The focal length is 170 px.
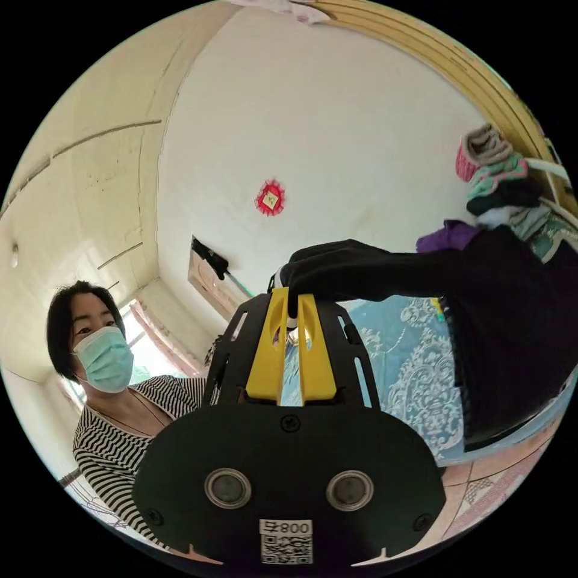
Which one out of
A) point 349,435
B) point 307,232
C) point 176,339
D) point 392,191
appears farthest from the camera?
point 176,339

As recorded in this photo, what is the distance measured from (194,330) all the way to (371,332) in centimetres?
402.1

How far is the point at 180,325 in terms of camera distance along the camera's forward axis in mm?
3610

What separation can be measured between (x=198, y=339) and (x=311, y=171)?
4.102 metres

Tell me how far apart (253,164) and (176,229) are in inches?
71.35

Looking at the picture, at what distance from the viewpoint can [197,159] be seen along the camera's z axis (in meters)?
1.282

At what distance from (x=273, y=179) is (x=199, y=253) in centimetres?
157.0

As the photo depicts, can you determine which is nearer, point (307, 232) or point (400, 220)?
point (400, 220)

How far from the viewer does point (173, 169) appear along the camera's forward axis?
4.864 feet

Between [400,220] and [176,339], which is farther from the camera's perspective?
[176,339]

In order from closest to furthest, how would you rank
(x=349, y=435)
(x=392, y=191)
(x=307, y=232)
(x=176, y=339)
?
(x=349, y=435) < (x=392, y=191) < (x=307, y=232) < (x=176, y=339)

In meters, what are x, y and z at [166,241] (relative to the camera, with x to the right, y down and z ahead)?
(-2.315, -0.980, 2.550)

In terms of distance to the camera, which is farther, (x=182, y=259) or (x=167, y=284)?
(x=167, y=284)

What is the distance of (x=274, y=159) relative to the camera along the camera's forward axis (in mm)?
1047

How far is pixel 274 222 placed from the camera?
1.411 meters

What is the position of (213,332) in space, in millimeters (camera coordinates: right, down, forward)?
(-1873, 909, 3764)

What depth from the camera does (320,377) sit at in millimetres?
65

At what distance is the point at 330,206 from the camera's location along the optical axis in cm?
112.0

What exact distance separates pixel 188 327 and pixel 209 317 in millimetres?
866

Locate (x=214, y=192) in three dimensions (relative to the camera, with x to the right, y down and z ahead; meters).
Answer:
(-0.805, -1.058, 1.473)

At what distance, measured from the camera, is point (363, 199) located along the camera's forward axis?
0.990 meters

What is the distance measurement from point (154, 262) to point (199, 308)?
1645 millimetres

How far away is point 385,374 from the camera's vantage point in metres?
0.723
